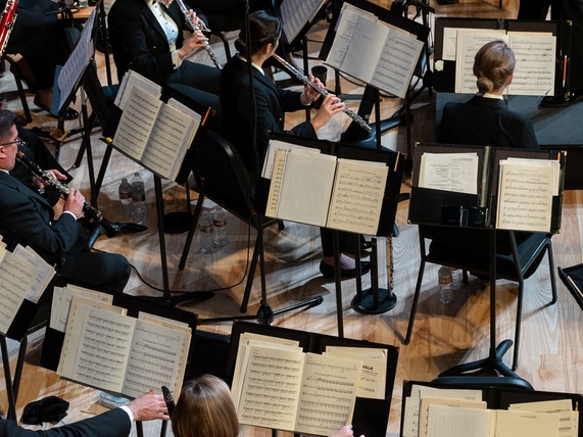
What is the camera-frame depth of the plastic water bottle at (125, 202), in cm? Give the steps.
Edges: (124, 177), (127, 222)
Physical size across the view ≈ 21.8 cm
Apparent size = √((127 - 124)² + (222 - 177)²) = 45 px
Focal length ≈ 2260 px
Depth = focal length · physical size / apparent size = 2260 · 21.8 / 45 = 1094.8 cm
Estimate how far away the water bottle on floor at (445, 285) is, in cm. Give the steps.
Edges: (445, 266), (445, 304)
Physical size across the view ≈ 17.2 cm
Apparent size = 304 - 266 = 38 px
Depth = focal length · physical size / apparent size = 2260 · 17.2 / 38 = 1022.9 cm
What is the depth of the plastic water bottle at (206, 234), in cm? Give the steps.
Edges: (207, 209), (207, 254)
Physical size across the view ≈ 21.4 cm
Apparent size = 254 - 209 = 45 px
Depth = focal length · physical size / apparent size = 2260 · 21.4 / 45 = 1074.8 cm
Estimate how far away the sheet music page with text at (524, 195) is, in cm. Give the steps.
Edges: (529, 158), (529, 232)
Physical size across the view ≈ 26.1 cm
Apparent size = 232 - 158 = 74 px
Depth = focal length · physical size / apparent size = 2260 · 26.1 / 74 = 797.1 cm
